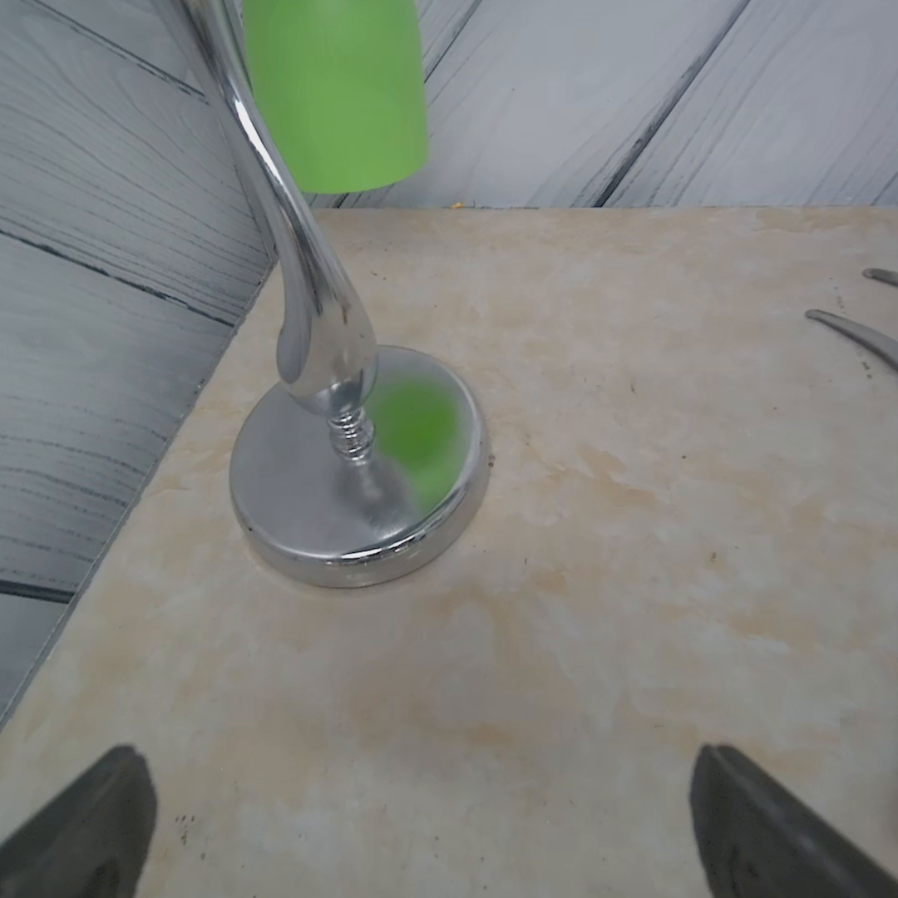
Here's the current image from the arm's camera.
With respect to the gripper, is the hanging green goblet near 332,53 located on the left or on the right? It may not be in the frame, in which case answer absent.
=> left
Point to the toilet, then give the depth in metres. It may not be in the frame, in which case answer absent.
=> absent
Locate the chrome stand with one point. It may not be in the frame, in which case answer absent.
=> 358,474
